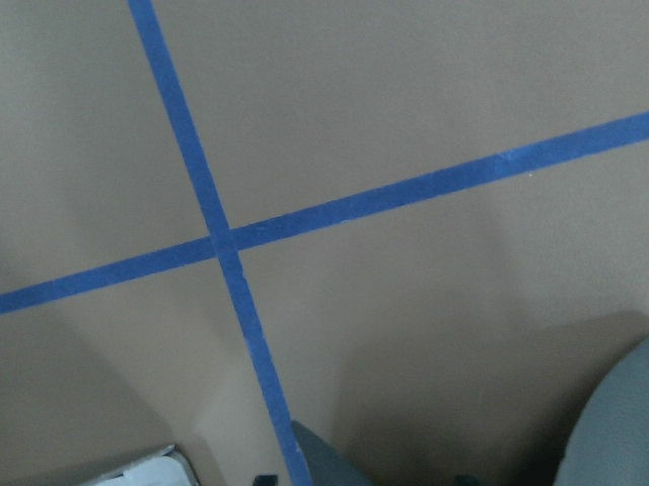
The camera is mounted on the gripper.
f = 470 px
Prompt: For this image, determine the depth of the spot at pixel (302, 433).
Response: Somewhere near 22.1 centimetres.

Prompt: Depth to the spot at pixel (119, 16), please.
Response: 19.8 centimetres, roughly.

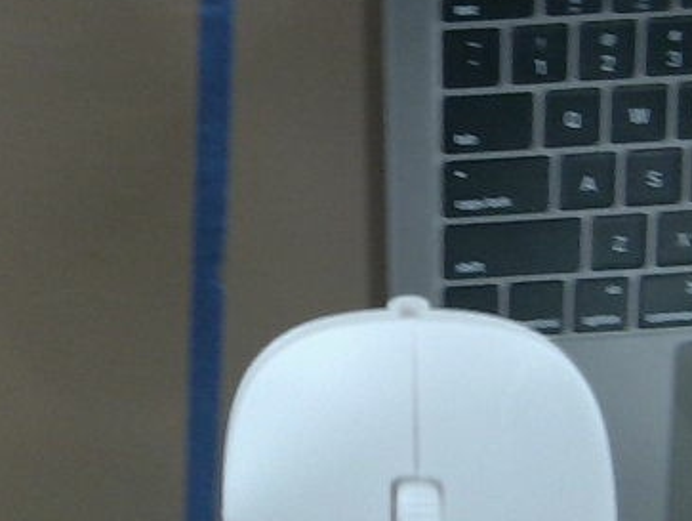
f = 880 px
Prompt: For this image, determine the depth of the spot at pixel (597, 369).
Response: Somewhere near 27.1 centimetres.

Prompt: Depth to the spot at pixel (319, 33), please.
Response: 24.7 centimetres, roughly.

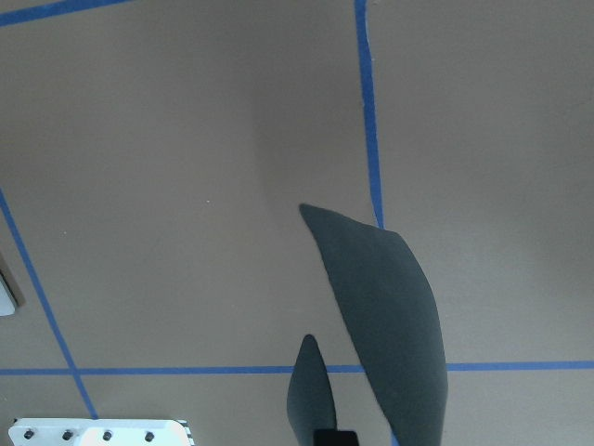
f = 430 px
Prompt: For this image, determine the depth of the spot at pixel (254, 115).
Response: Somewhere near 38.2 centimetres.

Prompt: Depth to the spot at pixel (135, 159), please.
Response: 41.5 centimetres, roughly.

